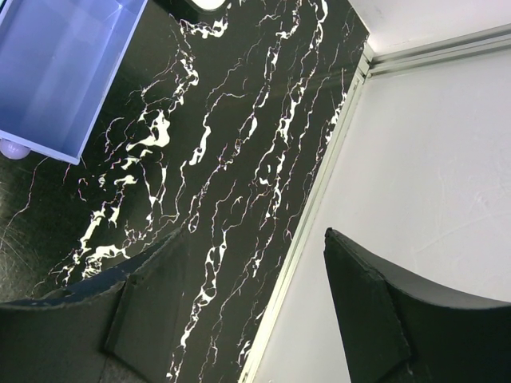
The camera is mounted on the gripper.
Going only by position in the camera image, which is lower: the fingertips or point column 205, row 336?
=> point column 205, row 336
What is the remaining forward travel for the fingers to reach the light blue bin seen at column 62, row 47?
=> 20.1 centimeters
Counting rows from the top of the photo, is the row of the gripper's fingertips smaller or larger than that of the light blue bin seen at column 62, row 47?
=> larger
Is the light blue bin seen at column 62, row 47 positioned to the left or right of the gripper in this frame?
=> left
